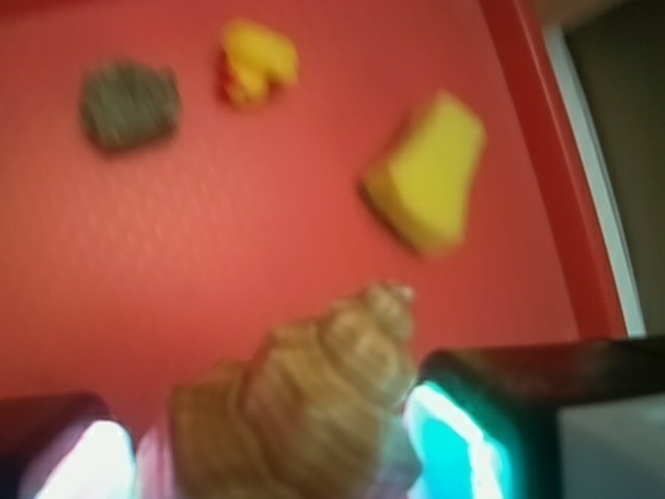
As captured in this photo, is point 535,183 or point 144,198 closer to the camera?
point 144,198

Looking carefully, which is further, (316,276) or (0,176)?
(316,276)

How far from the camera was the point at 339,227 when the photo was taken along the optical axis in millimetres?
221

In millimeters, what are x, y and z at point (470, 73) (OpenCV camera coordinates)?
(71, -90, 252)

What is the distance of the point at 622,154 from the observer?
28.4 cm

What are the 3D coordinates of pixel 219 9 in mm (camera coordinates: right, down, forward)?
(-48, -105, 203)

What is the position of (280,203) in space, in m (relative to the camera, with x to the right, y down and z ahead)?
(-0.022, -0.020, 0.210)

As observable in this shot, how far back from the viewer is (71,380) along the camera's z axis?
0.562 feet

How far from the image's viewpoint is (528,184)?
265 mm

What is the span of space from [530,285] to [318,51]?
0.162 m

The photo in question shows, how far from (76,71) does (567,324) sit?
0.896 ft

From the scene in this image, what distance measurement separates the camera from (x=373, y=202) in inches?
8.84

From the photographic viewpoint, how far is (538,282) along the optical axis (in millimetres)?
265

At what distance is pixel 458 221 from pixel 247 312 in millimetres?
98

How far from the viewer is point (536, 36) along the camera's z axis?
0.249 m

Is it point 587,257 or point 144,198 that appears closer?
point 144,198

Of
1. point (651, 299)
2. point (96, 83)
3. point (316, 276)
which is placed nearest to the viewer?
point (96, 83)

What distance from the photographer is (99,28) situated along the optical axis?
18.3 centimetres

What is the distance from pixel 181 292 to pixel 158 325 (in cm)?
1.6

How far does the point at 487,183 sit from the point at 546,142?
39 millimetres

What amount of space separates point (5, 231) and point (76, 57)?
0.075 metres

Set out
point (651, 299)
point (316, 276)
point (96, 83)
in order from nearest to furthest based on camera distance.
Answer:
point (96, 83)
point (316, 276)
point (651, 299)

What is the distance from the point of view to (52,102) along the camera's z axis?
174 mm
